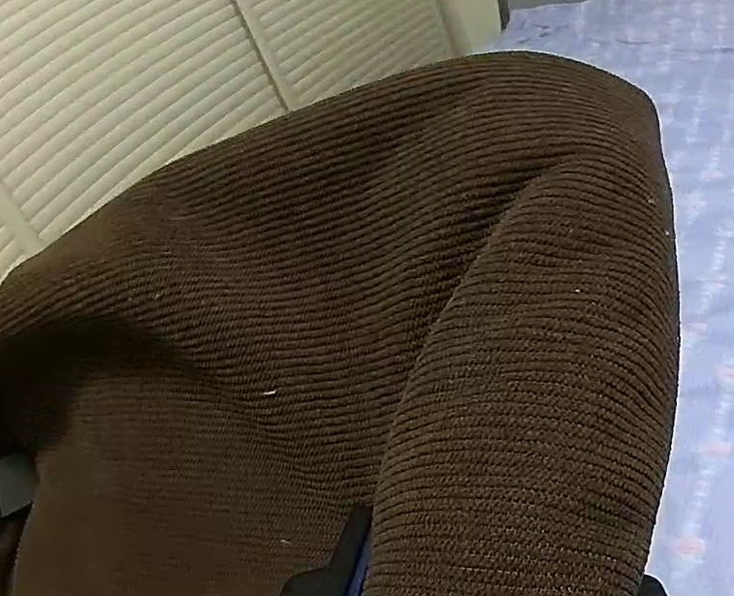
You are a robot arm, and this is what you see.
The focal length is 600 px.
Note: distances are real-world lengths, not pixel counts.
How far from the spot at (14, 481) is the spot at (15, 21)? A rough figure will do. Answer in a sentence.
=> They're about 55 inches apart.
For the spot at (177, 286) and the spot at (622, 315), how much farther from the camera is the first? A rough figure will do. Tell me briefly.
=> Roughly 2 inches farther from the camera.
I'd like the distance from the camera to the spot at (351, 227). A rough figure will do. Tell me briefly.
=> Estimated at 5 inches.
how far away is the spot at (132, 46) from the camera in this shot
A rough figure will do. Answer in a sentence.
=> It's roughly 54 inches from the lens.
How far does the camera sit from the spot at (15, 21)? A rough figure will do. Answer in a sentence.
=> It's 44 inches away.
